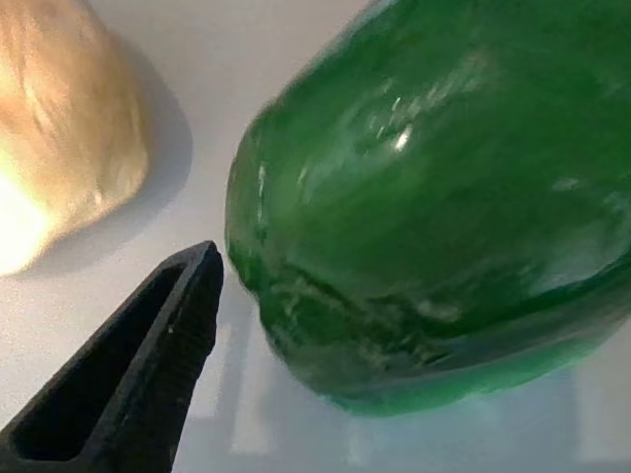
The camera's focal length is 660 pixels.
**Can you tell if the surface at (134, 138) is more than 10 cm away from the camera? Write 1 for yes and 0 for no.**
1

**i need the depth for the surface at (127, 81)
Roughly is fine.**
16 cm

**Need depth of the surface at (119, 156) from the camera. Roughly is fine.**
15 cm

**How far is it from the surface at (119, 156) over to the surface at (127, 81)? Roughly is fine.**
2 cm

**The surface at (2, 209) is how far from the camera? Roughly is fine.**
14 cm

